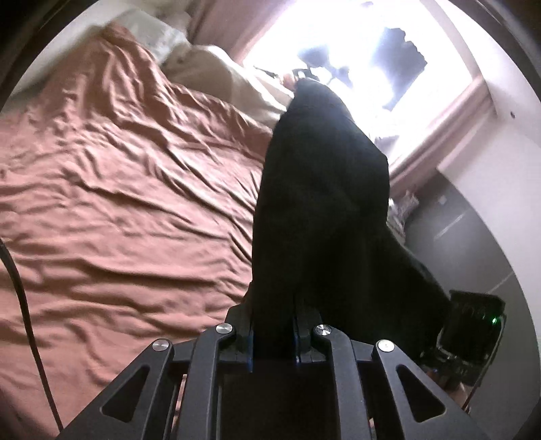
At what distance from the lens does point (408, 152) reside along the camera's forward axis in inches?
59.12

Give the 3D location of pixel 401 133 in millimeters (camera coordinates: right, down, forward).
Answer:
(1402, -1073, 1701)

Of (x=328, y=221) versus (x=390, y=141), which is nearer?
(x=328, y=221)

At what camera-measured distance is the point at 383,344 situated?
0.201 feet

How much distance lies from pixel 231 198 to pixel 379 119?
212.5 cm

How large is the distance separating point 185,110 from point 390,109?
2098 millimetres

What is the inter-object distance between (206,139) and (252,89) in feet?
1.74

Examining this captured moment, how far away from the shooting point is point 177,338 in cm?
22.4

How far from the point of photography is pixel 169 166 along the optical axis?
419mm

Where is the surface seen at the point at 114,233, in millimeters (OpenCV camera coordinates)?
(-233, -1, 246)

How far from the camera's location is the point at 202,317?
0.865ft

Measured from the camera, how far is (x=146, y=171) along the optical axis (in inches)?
14.36

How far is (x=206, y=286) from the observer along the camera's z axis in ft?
1.01

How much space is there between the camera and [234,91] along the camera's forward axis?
791mm

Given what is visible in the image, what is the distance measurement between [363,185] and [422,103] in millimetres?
2574

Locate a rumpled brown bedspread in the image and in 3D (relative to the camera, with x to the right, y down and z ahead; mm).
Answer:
(118, 210), at (-249, -38, 274)

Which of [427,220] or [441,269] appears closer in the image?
[441,269]

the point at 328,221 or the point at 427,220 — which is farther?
the point at 427,220
